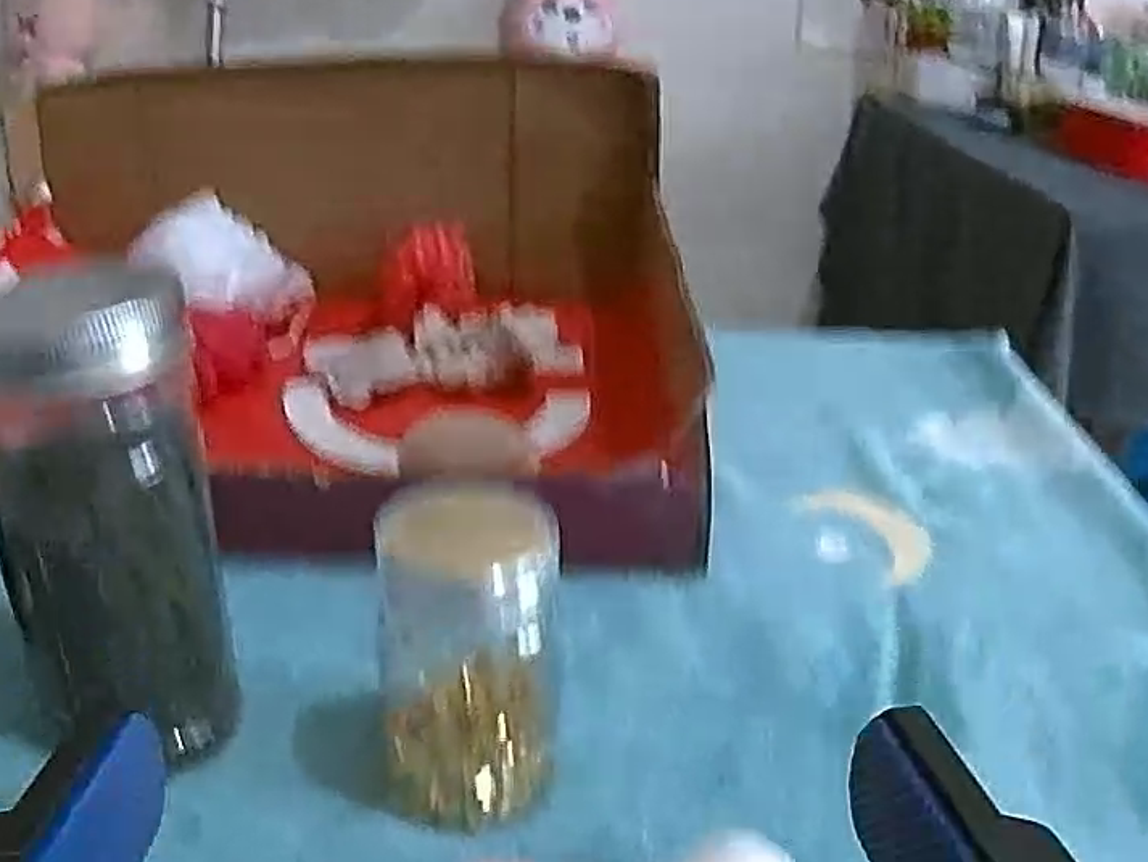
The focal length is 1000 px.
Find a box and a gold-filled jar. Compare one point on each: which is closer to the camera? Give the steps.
Box: pixel (334, 152), depth ≈ 52.2 cm
Gold-filled jar: pixel (469, 559), depth ≈ 20.7 cm
Comparison: 20.7 < 52.2
Closer to the camera: gold-filled jar
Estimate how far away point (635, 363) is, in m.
0.460
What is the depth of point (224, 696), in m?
0.257
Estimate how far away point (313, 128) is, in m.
0.516
